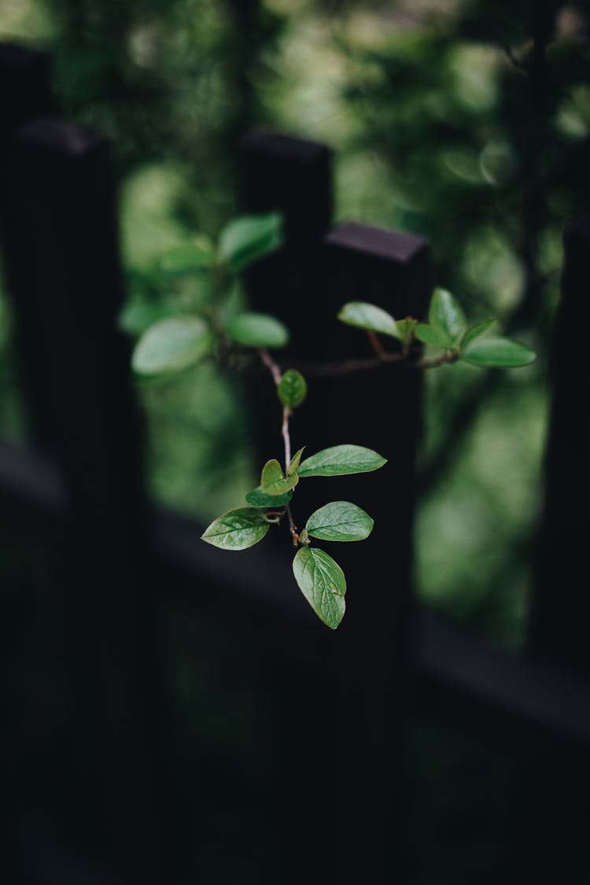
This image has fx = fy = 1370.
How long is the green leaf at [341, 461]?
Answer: Around 3.6 cm
